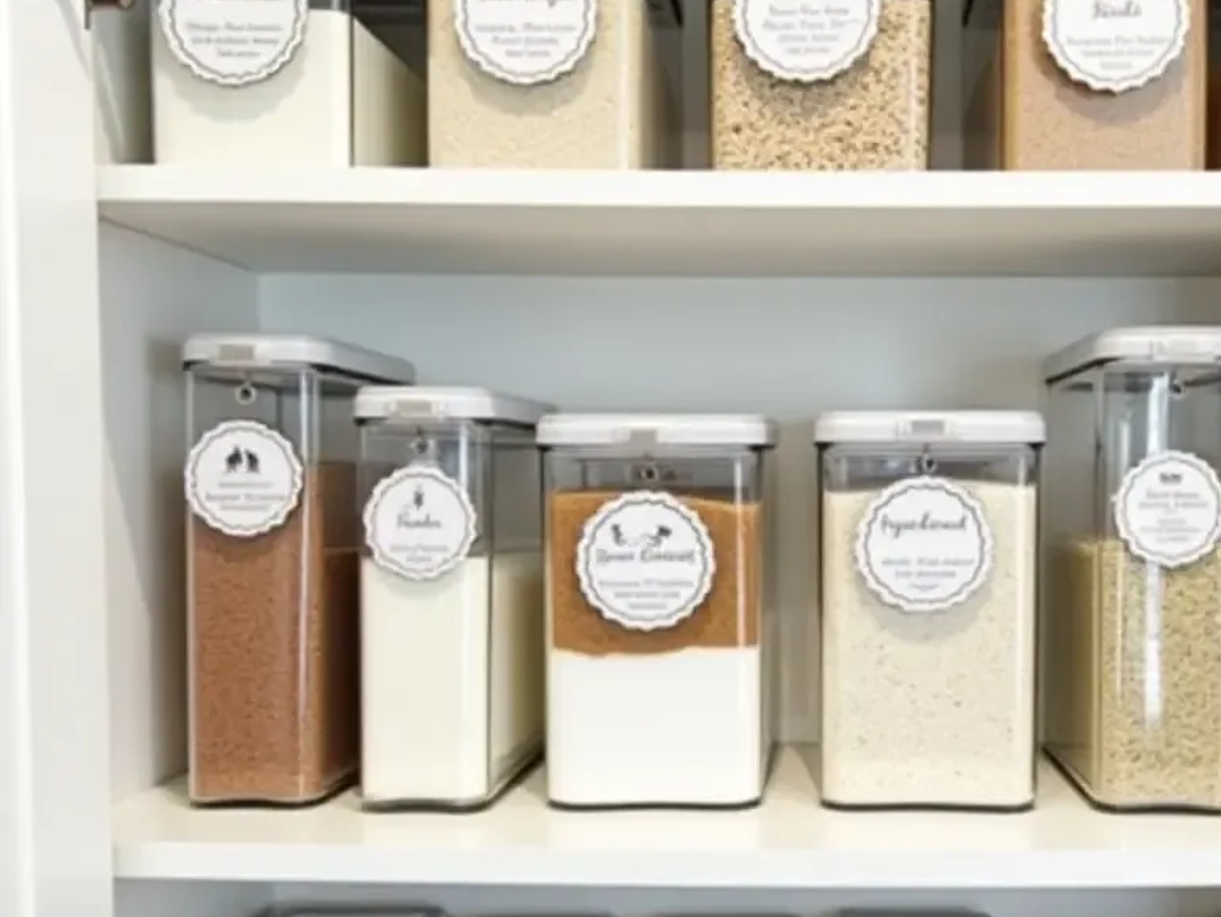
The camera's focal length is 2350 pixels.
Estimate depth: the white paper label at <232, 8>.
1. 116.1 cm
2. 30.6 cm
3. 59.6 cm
1.

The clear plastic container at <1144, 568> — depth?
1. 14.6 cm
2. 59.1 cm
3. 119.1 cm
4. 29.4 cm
3.

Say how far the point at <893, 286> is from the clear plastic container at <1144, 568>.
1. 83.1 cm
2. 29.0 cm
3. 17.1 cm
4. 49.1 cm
2.

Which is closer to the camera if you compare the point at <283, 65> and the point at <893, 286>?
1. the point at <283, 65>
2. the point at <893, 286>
1.

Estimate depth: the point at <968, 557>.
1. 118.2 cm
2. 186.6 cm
1.

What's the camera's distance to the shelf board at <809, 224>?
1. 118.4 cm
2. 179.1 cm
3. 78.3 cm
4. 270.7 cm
1.

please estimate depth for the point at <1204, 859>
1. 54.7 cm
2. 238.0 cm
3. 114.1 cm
3.

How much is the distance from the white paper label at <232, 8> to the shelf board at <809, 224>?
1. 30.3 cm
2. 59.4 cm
1.

